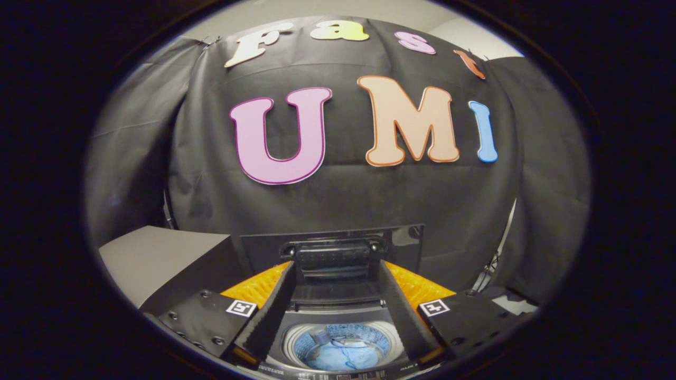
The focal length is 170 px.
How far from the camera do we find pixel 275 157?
0.43 metres

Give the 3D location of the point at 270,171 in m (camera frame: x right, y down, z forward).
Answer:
(-0.189, -0.079, 0.434)

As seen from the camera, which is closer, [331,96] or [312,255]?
[312,255]

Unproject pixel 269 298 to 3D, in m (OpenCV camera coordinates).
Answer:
(-0.042, 0.069, 0.078)

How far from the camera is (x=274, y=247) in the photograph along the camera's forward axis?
0.891 feet

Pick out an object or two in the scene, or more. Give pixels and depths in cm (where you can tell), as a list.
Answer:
- washing machine lid (333, 250): 26.7 cm
- clothes (333, 358)
- grey desk (153, 256)

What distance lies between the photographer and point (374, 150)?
1.398 feet

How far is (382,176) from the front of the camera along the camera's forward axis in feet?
1.47

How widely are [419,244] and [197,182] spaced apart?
25.33 inches

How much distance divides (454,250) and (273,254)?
590mm

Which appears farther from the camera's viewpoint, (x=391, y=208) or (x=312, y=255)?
(x=391, y=208)

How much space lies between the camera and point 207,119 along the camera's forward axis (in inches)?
14.70

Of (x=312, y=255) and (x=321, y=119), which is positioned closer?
(x=312, y=255)

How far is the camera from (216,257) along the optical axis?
0.755ft

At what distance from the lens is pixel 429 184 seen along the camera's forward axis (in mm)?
456

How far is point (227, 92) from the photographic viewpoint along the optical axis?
1.180 ft

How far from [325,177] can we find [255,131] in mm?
250
